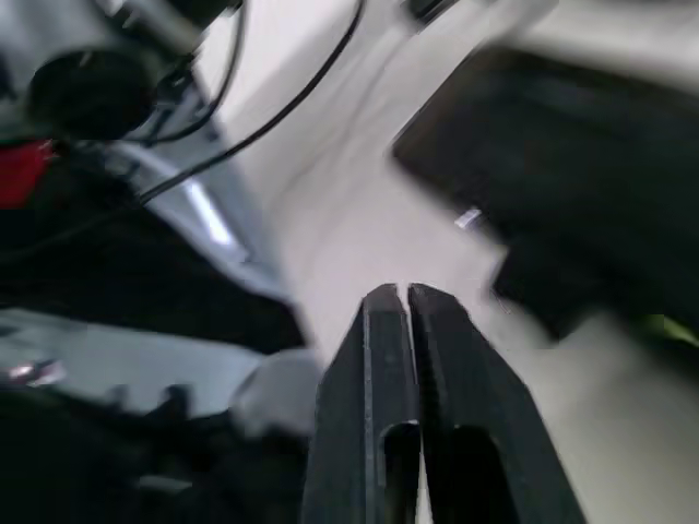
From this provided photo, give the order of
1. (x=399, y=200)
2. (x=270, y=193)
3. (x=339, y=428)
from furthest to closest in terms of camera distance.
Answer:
(x=270, y=193), (x=399, y=200), (x=339, y=428)

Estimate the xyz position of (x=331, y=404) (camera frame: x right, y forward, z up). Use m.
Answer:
(-0.002, 0.065, -0.021)

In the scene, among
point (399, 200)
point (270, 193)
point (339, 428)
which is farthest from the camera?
point (270, 193)

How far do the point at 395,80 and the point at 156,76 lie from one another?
13.7 centimetres

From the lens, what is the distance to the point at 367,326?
0.076m

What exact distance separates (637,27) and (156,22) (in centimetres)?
23.1

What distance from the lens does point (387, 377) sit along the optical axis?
6.6 centimetres

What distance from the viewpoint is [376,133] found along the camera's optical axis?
246 mm

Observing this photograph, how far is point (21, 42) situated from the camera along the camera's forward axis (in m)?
0.208

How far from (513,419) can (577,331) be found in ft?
0.296

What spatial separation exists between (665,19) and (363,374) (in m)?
0.207

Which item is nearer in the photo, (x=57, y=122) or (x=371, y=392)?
(x=371, y=392)

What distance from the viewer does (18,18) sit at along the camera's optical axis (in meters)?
0.208

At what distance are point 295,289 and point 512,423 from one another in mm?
183

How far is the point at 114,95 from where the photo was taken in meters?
0.233

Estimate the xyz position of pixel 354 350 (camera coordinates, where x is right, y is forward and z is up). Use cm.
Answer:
(0.2, 7.4, -1.5)

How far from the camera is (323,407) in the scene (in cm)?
6.5

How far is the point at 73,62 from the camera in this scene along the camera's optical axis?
0.701 feet

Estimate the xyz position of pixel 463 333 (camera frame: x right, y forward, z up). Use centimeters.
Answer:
(2.1, 7.4, -1.2)

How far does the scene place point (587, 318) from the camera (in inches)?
5.37

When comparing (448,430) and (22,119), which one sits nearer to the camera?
(448,430)

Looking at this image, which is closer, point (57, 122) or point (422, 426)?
point (422, 426)
